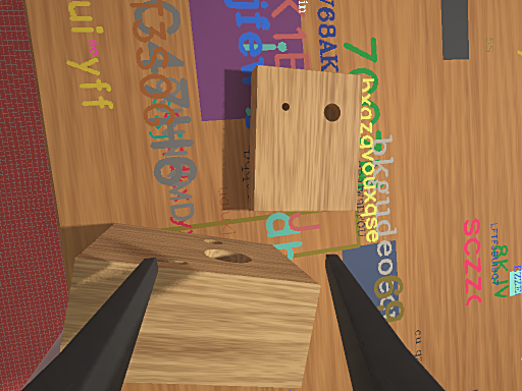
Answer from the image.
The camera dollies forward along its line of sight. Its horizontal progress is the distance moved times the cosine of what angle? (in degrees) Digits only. 76
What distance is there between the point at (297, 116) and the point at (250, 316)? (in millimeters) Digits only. 139
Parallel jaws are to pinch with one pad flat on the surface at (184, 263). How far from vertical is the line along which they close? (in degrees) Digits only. 90
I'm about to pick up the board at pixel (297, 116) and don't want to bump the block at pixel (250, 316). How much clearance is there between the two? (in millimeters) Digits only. 24
